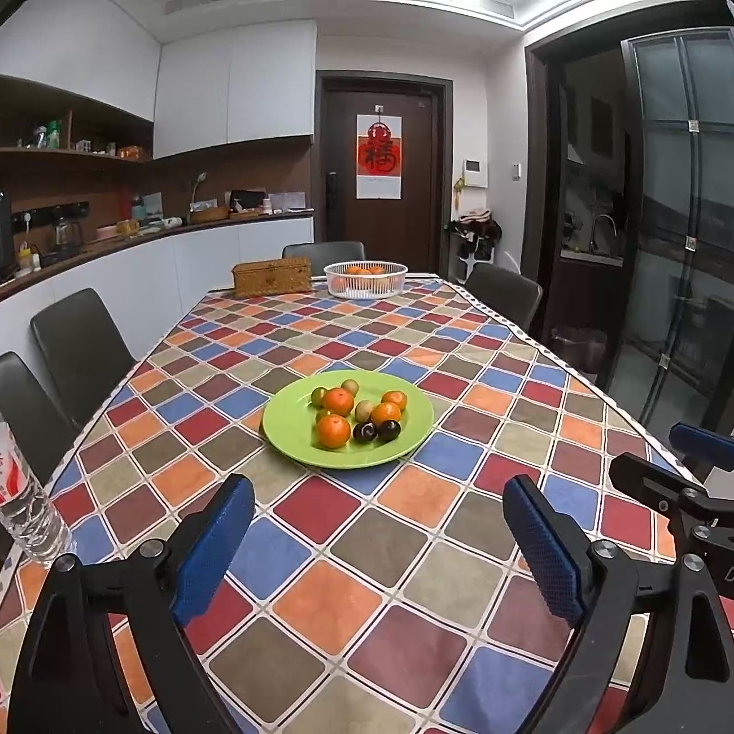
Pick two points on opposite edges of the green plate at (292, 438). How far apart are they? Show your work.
Actual size ≈ 22.2 cm
Opposite edges: (261, 423), (433, 416)
Size in the image = √((433 − 261)² + (423 − 416)²) = 172 px
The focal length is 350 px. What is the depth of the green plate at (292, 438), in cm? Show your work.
Distance from the camera = focal length × actual size ÷ size in the image = 350 × 22.2 ÷ 172 = 45.2 cm
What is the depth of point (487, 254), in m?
2.23
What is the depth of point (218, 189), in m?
1.90
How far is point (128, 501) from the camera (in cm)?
31.1
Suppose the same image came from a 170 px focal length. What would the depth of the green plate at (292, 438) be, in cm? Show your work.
Distance from the camera = focal length × actual size ÷ size in the image = 170 × 22.2 ÷ 172 = 21.9 cm
